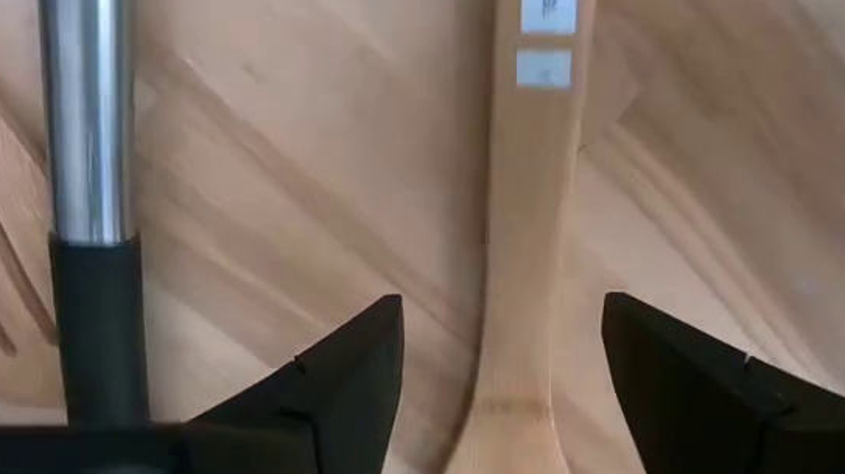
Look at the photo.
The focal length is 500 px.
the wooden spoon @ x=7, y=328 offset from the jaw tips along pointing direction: 20 mm
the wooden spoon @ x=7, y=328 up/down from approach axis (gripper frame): 17 mm down
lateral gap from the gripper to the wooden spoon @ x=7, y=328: 134 mm left
